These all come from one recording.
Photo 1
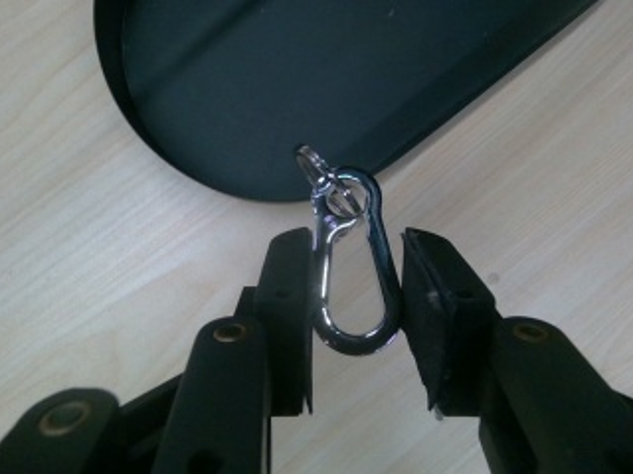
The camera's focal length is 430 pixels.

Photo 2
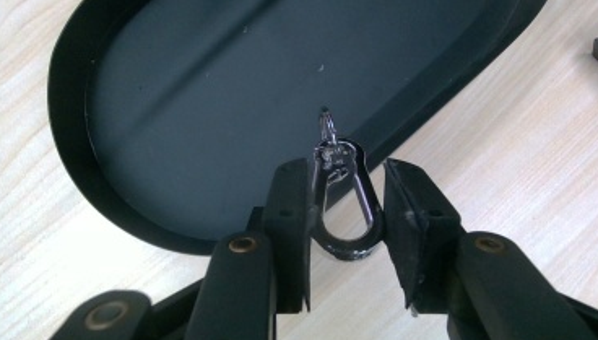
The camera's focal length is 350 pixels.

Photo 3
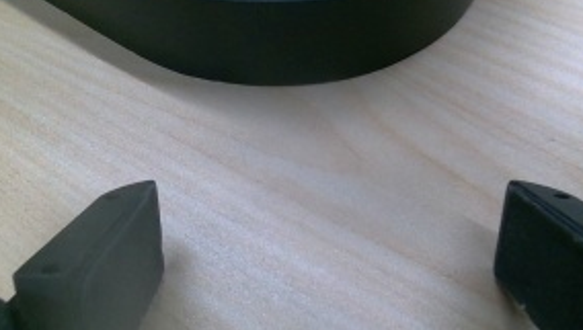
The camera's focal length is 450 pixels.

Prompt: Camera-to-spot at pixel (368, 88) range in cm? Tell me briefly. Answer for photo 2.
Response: The spot at pixel (368, 88) sits 20.5 cm from the camera.

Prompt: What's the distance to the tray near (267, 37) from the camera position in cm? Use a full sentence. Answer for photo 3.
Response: Measured from the camera, the tray near (267, 37) is 11.4 cm away.

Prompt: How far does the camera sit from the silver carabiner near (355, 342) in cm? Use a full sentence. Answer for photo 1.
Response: The distance from the camera to the silver carabiner near (355, 342) comes out to 9.7 cm.

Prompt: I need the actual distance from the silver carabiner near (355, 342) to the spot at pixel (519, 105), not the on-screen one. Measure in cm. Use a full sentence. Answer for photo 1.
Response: The vector from the silver carabiner near (355, 342) to the spot at pixel (519, 105) has a length of 18.9 cm.

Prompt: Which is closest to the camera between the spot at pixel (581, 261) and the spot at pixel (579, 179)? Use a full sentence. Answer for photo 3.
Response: Of the spot at pixel (579, 179) and the spot at pixel (581, 261), the one nearer the lens is the spot at pixel (581, 261).

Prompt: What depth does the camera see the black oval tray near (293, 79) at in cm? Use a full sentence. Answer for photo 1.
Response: From the lens, the black oval tray near (293, 79) is about 21.4 cm away.

